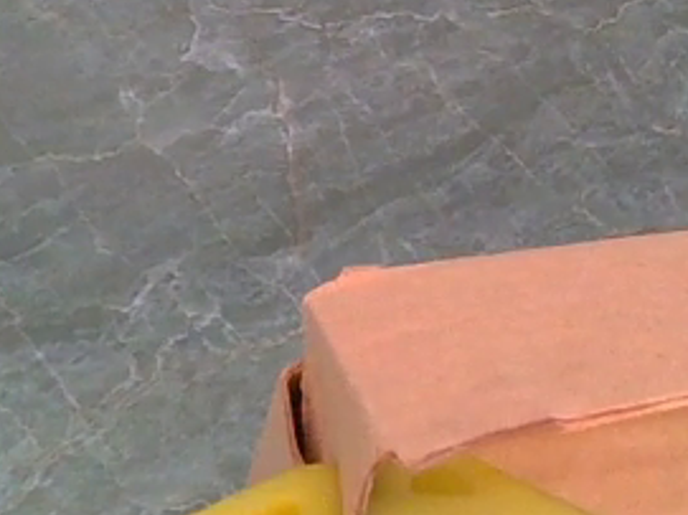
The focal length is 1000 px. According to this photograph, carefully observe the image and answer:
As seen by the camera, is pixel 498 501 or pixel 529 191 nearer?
pixel 498 501

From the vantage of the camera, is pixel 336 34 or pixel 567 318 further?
pixel 336 34

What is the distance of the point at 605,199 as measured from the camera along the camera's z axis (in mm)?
231

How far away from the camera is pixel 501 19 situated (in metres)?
0.245

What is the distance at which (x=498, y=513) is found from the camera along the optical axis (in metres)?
0.081

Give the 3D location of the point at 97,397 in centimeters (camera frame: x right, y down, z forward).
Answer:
(-4.9, 2.7, 20.2)

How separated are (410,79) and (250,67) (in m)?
0.038

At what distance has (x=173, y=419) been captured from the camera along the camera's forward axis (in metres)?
0.202

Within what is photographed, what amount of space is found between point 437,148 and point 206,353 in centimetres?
7.0

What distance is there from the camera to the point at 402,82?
9.23 inches

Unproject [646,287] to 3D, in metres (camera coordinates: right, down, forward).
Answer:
(0.034, 0.003, 0.112)

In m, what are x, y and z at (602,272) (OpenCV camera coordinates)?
(0.029, 0.002, 0.115)

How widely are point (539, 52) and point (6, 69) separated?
0.127 meters

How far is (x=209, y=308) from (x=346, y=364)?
116 millimetres

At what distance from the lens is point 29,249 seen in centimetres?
20.9

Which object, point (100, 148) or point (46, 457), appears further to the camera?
point (100, 148)

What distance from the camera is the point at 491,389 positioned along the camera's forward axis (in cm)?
9.4

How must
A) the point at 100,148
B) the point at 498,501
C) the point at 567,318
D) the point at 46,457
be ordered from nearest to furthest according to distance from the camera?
the point at 498,501, the point at 567,318, the point at 46,457, the point at 100,148

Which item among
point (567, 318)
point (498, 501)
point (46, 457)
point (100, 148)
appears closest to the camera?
point (498, 501)

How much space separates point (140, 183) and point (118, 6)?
0.047 metres

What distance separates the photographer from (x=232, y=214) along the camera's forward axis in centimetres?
21.8

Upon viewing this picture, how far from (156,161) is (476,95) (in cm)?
7.7

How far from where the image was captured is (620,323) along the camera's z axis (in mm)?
106
